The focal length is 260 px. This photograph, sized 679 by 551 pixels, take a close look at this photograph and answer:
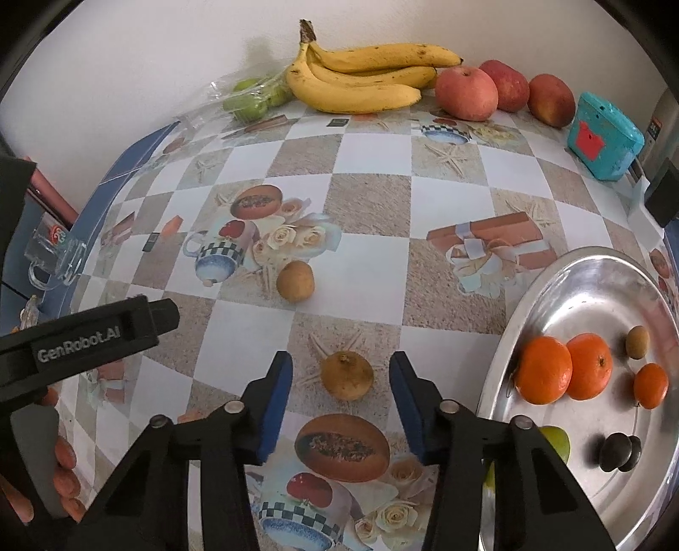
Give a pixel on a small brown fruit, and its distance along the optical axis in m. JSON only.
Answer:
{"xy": [347, 376], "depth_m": 0.121}

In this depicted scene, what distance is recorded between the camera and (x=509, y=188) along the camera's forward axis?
17.1 cm

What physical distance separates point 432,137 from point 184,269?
0.853ft

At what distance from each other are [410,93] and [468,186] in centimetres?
13.9

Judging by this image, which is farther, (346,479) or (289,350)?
(289,350)

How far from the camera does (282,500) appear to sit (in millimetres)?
114

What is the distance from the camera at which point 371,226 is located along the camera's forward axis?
0.587 ft

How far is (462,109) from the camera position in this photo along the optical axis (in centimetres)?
20.1

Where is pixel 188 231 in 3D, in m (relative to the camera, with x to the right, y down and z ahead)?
(-0.146, -0.058, 0.219)

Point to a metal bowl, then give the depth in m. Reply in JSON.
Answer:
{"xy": [552, 297], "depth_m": 0.113}

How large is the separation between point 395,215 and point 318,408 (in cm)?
13.9

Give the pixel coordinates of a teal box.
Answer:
[603, 138]

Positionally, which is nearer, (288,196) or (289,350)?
(289,350)

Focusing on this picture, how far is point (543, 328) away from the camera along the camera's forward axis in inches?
4.77

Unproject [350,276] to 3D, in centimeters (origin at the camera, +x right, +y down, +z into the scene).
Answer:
(0.8, -1.0, 16.6)

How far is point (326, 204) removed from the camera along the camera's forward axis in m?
0.195

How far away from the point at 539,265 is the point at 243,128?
1.202 feet

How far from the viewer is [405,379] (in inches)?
3.63

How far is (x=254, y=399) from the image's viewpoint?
0.267 ft

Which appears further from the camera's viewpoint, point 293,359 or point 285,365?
point 293,359
